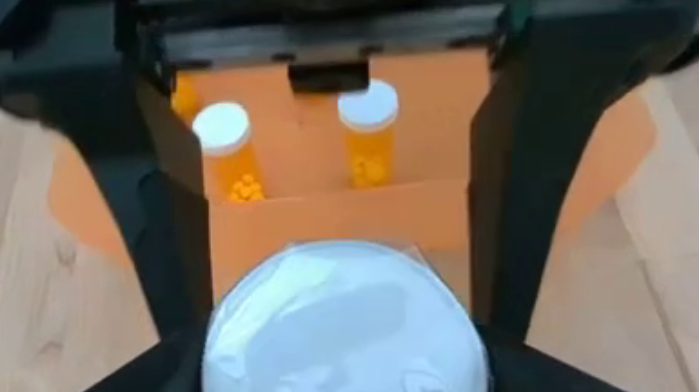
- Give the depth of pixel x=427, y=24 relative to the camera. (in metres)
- 0.133m
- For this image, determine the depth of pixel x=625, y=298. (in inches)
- 10.9in
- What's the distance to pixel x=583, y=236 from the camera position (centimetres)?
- 29.4cm
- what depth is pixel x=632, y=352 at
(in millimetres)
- 262mm
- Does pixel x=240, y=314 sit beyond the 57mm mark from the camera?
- yes
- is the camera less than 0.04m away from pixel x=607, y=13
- no
